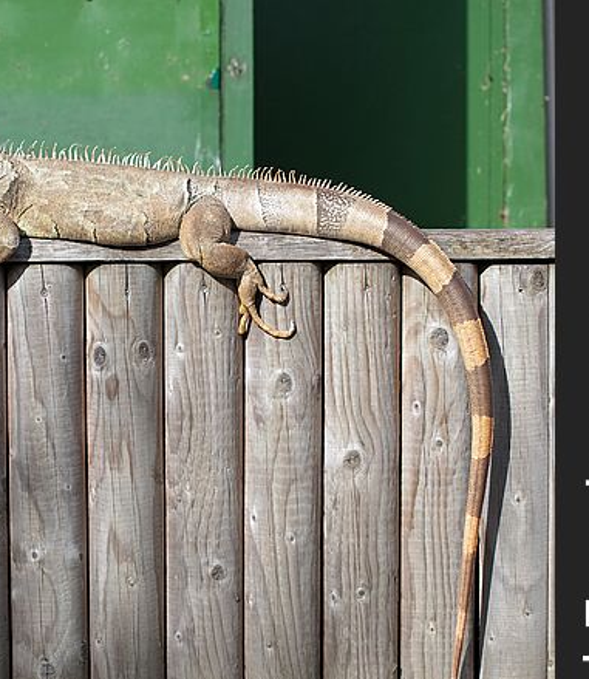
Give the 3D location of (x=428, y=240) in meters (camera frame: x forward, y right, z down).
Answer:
(3.67, 0.42, -0.31)

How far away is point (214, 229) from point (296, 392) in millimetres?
581

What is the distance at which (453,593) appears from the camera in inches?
150

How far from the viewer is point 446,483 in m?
3.77

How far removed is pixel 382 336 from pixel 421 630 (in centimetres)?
97

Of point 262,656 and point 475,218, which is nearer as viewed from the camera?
point 262,656

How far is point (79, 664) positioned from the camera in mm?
3743

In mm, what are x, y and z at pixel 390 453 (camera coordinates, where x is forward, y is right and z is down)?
(3768, 310, 370)

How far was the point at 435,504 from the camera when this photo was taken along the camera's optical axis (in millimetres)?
3778

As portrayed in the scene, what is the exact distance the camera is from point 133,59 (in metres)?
4.85

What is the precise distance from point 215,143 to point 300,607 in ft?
6.56

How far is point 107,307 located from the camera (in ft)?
12.1

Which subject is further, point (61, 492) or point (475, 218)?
point (475, 218)

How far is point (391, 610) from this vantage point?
3.81m

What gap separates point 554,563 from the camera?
375 cm

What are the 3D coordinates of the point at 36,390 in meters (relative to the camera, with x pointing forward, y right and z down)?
(3.67, -0.82, 0.16)

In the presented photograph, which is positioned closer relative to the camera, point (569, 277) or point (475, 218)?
point (569, 277)

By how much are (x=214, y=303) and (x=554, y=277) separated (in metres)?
1.09

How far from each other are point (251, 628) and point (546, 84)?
12.7 ft

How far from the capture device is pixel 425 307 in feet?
12.3

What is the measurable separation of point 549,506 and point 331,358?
2.86ft
